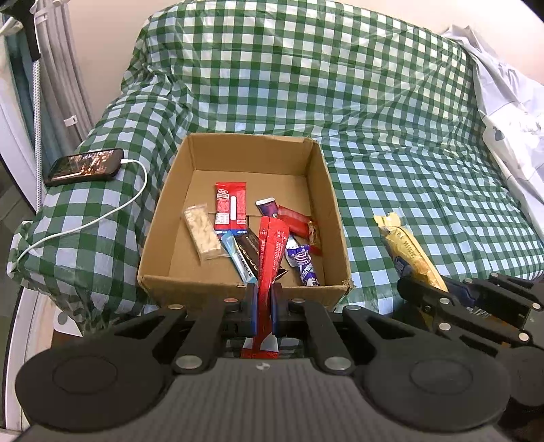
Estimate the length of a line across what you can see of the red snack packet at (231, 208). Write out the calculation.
Actual size ≈ 5.7 cm
Edges: (216, 208), (245, 208)
Apparent size = 245 - 216 = 29 px
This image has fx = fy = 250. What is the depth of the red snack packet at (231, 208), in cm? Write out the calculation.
Distance from the camera = focal length * actual size / apparent size = 250 * 5.7 / 29 = 49.1 cm
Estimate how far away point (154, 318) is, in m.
0.083
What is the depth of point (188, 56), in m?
0.587
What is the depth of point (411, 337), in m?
0.065
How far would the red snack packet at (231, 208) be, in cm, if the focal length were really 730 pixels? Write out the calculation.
Distance from the camera = focal length * actual size / apparent size = 730 * 5.7 / 29 = 143.5 cm
